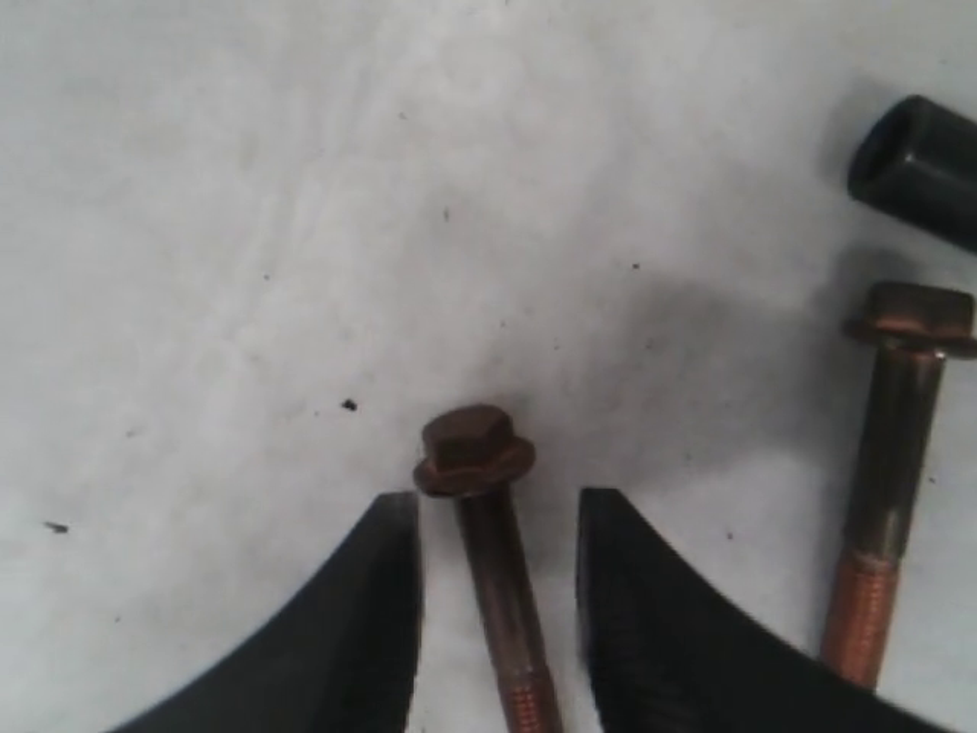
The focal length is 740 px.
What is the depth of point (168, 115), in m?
0.128
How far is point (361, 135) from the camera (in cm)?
12.8
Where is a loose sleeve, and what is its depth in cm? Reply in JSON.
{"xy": [922, 167], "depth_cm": 11.5}
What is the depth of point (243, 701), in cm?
6.5
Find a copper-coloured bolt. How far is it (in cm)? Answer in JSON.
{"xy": [493, 590], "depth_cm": 12.9}
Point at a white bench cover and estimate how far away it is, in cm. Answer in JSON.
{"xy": [228, 229], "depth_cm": 13.0}
